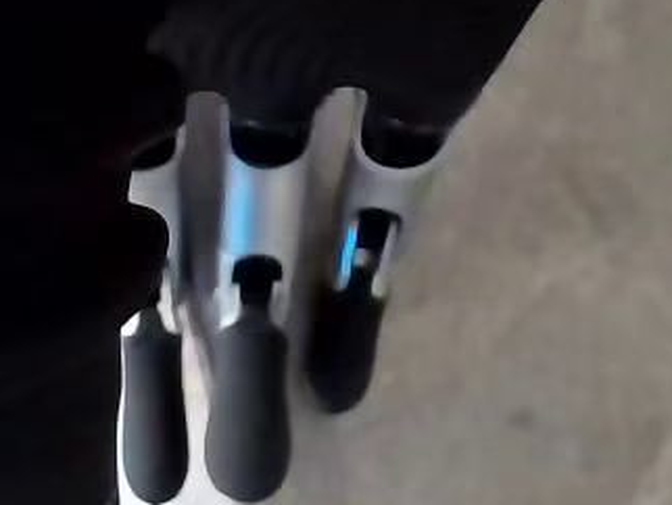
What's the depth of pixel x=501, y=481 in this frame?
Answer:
about 161 millimeters
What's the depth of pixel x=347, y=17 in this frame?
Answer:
about 68 millimeters
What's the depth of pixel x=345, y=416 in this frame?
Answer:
about 143 millimeters
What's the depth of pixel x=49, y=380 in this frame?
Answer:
about 56 millimeters
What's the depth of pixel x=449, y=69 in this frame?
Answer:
about 82 millimeters
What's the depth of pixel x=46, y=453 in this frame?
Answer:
about 59 millimeters
